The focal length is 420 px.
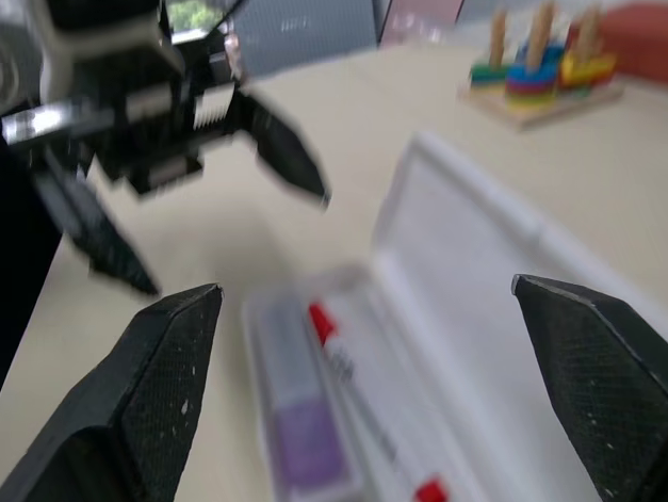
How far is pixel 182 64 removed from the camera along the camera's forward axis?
6.95 inches

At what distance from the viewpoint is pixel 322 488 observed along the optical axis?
0.616ft

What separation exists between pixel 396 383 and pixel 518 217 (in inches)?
4.44

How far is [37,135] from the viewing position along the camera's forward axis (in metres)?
0.154

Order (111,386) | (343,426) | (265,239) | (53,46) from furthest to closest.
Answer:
(265,239) > (343,426) > (53,46) > (111,386)

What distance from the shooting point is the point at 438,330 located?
21.5 cm

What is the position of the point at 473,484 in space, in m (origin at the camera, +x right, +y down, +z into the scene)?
(0.059, 0.099, 0.177)

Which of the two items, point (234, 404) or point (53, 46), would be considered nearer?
point (53, 46)

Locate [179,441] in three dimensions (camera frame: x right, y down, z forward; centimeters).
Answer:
(-2.7, 3.3, 7.3)

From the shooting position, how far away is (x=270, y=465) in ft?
0.652

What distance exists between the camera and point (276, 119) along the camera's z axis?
0.190 m

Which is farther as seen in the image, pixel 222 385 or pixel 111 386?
pixel 222 385

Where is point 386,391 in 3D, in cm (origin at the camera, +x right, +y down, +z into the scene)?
(2.7, 7.3, 21.8)

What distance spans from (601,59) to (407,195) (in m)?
0.352

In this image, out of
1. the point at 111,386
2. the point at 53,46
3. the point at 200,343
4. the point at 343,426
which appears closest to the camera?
the point at 111,386

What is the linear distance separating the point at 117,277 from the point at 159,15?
0.322 ft

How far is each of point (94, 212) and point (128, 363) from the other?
0.356 ft

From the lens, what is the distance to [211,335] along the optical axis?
0.094 meters

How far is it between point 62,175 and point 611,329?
0.176 m

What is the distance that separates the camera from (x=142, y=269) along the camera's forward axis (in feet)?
0.480

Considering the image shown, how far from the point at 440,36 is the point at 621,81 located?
1.105 feet

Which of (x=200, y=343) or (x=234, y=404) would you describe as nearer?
(x=200, y=343)

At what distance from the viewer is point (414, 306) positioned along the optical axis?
0.233 metres
